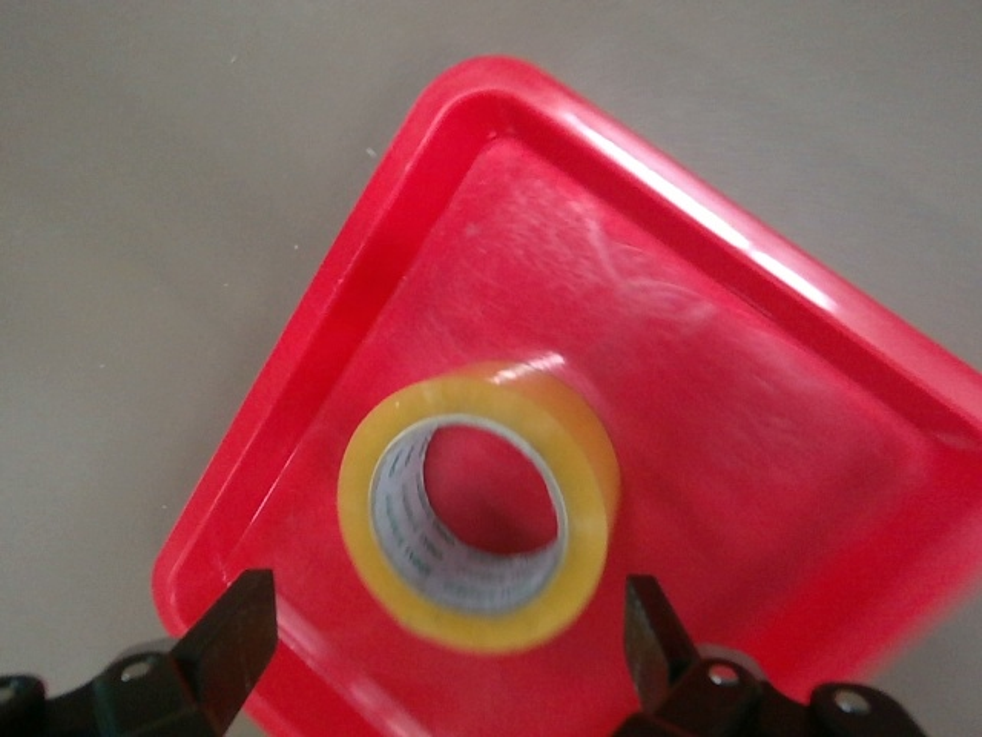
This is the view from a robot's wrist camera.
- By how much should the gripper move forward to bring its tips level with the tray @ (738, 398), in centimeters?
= 8
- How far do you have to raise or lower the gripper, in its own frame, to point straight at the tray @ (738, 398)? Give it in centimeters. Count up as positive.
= +4
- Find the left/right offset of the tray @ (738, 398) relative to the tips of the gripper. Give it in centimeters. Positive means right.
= +11
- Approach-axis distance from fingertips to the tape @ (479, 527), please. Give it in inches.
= 5
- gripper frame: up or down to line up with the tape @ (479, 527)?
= down
